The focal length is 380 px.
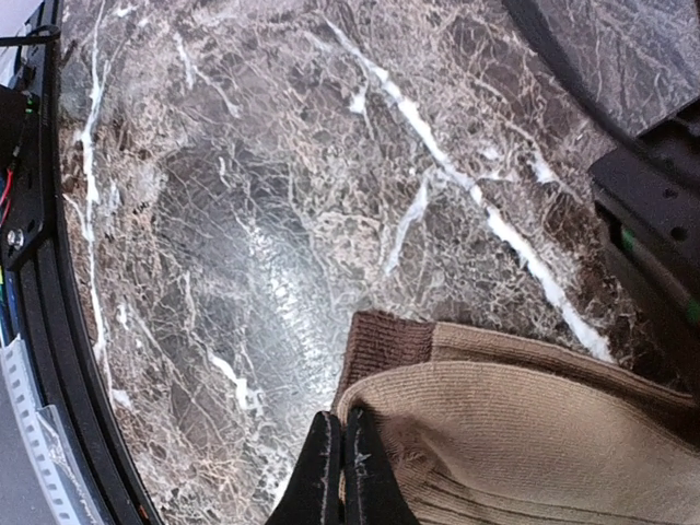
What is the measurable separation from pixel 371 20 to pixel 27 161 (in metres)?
0.24

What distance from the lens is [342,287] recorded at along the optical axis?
0.423 feet

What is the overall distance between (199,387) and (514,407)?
0.12 m

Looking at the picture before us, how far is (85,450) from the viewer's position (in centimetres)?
16.4

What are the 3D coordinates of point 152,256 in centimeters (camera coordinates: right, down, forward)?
(-8.5, -0.3, 15.6)

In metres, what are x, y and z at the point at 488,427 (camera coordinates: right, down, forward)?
(0.045, 0.050, 0.101)

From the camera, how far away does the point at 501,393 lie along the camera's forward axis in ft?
0.33

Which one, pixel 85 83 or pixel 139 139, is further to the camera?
pixel 85 83

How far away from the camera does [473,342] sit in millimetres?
112

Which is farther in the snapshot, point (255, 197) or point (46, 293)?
point (46, 293)

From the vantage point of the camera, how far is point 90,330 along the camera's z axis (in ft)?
0.55

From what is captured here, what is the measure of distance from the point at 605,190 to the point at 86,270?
0.726 ft

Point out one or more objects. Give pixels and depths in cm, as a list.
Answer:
- tan sock (515, 438): 9.9 cm
- marble tabletop (241, 219): 14.3 cm

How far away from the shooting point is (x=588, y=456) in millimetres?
91

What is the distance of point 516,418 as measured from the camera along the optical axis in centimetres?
9.9

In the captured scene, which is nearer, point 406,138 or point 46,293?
point 406,138

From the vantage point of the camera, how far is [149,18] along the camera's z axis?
0.18 metres
